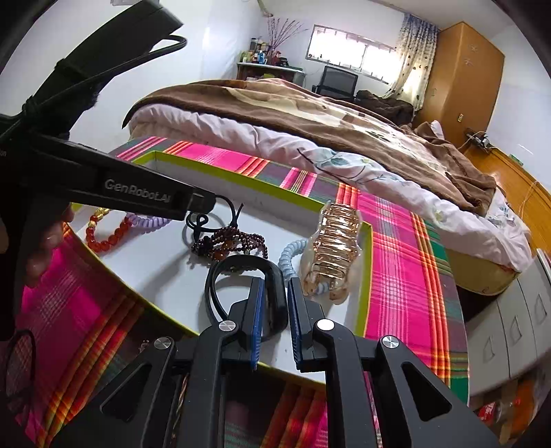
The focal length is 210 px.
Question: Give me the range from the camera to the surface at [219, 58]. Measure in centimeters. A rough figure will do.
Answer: 160

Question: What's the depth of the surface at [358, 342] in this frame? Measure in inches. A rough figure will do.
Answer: 3

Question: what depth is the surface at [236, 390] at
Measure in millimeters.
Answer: 104

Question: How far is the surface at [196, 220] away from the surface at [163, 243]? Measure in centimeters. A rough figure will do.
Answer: 4

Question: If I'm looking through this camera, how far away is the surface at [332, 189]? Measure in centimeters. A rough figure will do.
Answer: 29

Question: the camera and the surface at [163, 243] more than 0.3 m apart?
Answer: no

